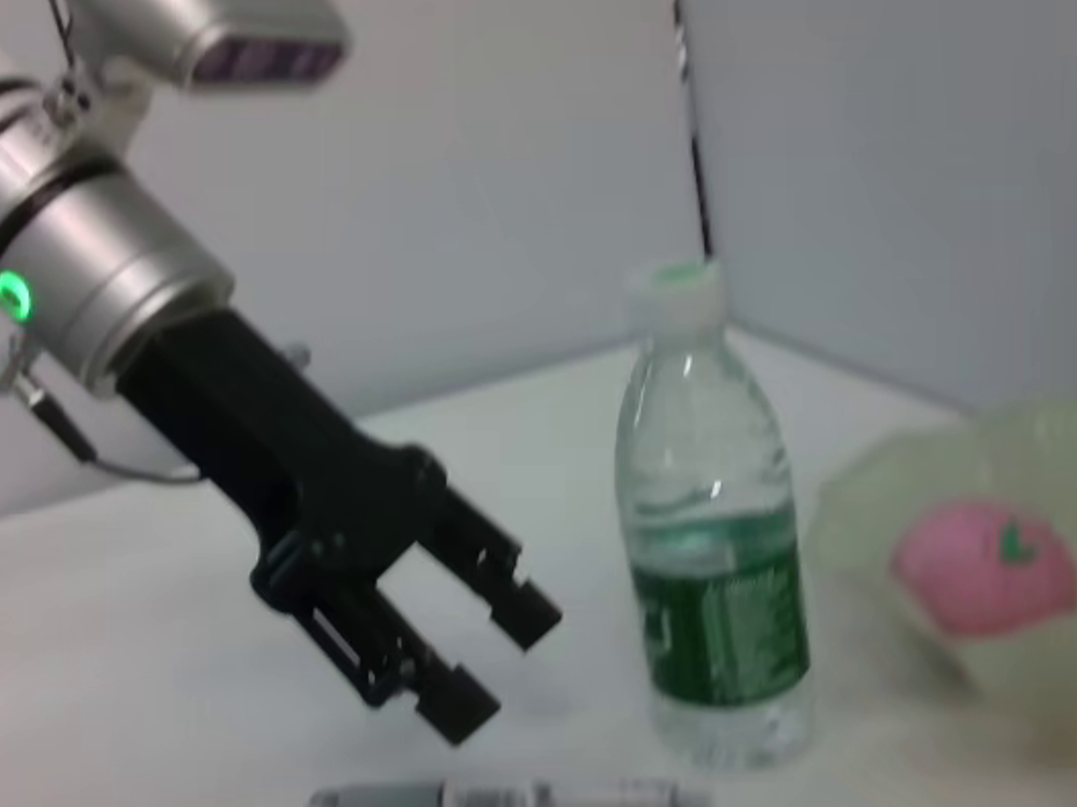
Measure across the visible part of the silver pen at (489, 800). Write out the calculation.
True span ~ 14.9 cm
Opposite edges: (310, 802), (711, 798)
Span in pixels = sqrt((711 - 310)**2 + (802 - 798)**2) = 401 px
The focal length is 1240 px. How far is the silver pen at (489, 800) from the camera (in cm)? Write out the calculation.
Depth = focal length * true span / span in pixels = 1240 * 14.9 / 401 = 46.1 cm
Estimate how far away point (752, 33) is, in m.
0.82
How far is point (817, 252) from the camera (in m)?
0.82
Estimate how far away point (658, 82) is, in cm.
90.7
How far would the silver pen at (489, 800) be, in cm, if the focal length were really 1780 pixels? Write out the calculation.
Depth = focal length * true span / span in pixels = 1780 * 14.9 / 401 = 66.1 cm
